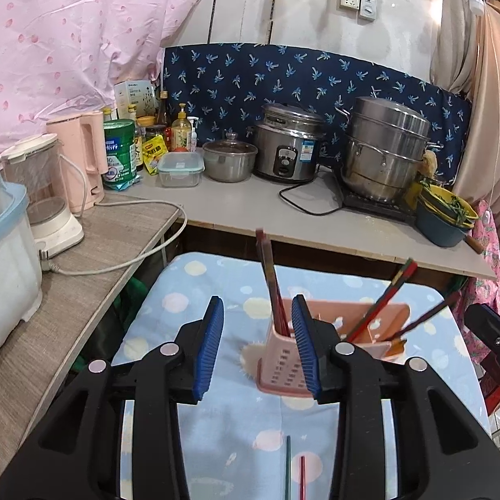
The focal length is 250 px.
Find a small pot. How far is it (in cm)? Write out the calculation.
Position in the image: (229, 160)
Opposite edges: (203, 157), (255, 157)
Apparent size = 255 − 203 = 52 px
True size ≈ 17.6 cm
Depth = focal length × true size / apparent size = 250 × 17.6 / 52 = 84.6 cm
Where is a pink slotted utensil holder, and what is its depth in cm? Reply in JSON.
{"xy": [288, 362], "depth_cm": 26.0}
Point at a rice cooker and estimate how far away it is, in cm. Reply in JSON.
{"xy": [290, 146], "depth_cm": 77.9}
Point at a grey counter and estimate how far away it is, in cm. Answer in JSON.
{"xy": [256, 209], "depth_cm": 69.6}
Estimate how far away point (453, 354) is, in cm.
35.4
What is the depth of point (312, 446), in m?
0.240
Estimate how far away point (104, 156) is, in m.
0.484
